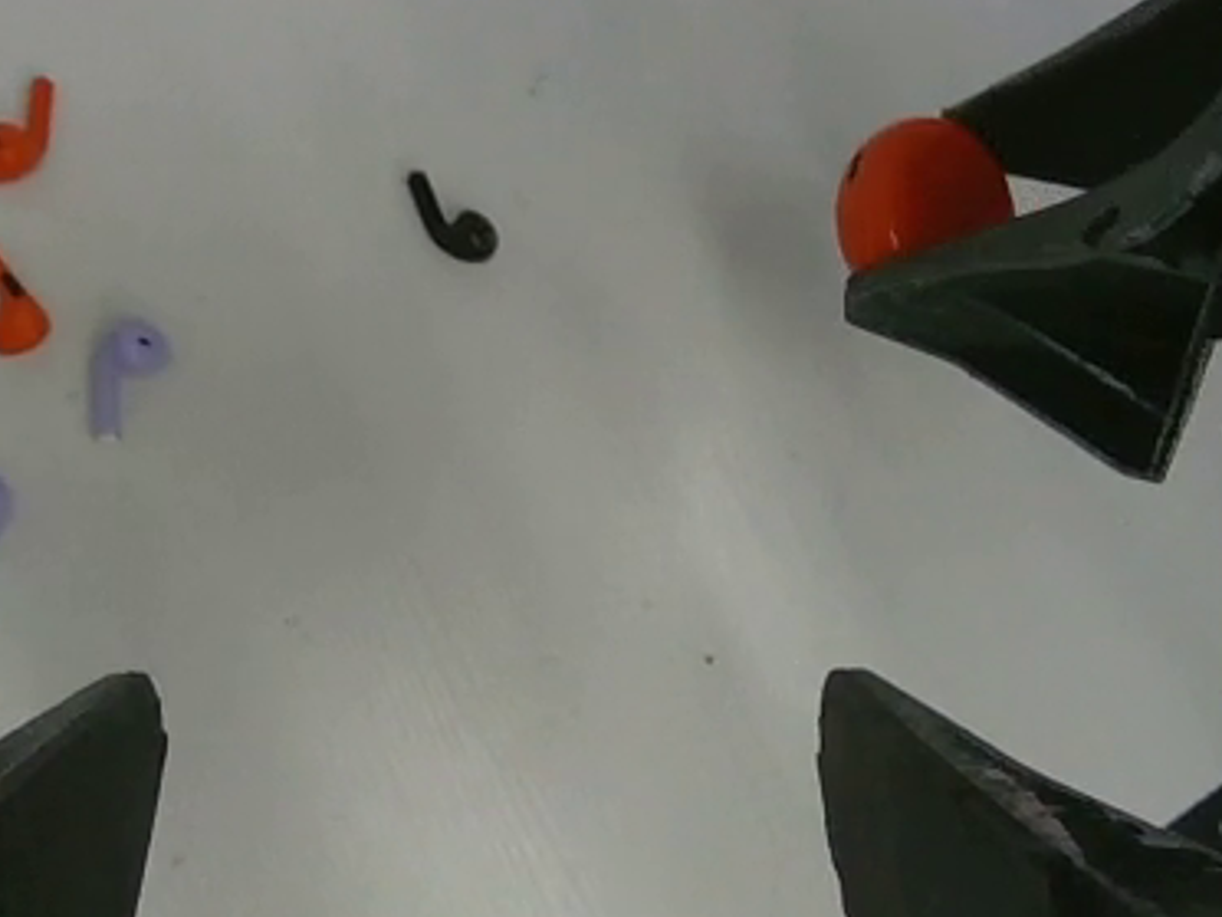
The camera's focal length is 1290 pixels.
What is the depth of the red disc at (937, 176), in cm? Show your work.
Actual size ≈ 4.0 cm
Opposite edges: (836, 213), (993, 157)
Size in the image = sqrt((993 - 836)^2 + (213 - 157)^2) = 167 px
Distance = focal length * actual size / size in the image = 1290 * 4.0 / 167 = 30.9 cm
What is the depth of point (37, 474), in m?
0.33
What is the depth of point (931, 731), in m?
0.12
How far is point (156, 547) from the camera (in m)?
0.33
